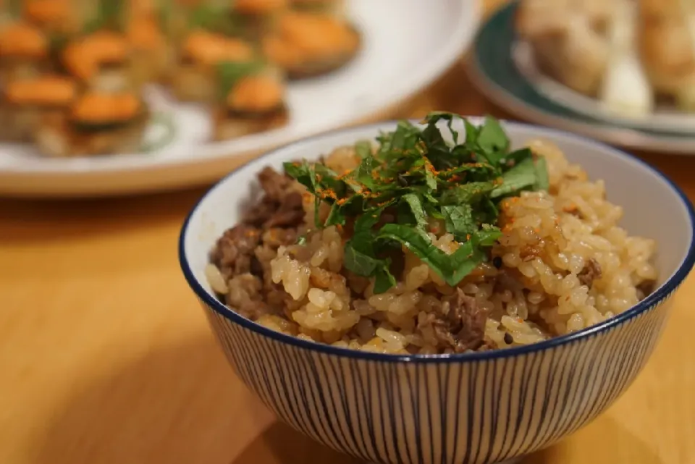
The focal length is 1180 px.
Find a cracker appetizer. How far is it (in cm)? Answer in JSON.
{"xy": [95, 126], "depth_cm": 46.0}
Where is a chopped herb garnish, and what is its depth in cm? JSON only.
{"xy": [423, 195], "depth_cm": 27.3}
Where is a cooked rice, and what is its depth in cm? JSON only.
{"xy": [504, 293], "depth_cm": 26.8}
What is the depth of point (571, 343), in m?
0.241
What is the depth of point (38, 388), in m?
0.335
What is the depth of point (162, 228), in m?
0.414
